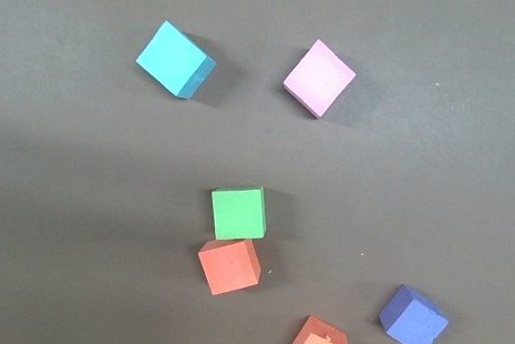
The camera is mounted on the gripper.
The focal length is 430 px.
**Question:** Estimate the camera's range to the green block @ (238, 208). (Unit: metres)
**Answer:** ~0.524 metres

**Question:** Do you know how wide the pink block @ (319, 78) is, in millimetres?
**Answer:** ~56 millimetres

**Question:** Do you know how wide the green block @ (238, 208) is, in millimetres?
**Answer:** ~61 millimetres

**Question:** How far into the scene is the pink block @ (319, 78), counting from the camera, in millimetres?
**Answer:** ~486 millimetres

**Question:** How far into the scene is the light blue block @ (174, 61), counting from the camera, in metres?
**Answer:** ~0.488 metres

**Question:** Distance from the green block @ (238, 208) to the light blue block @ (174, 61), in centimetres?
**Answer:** ~18.3 centimetres

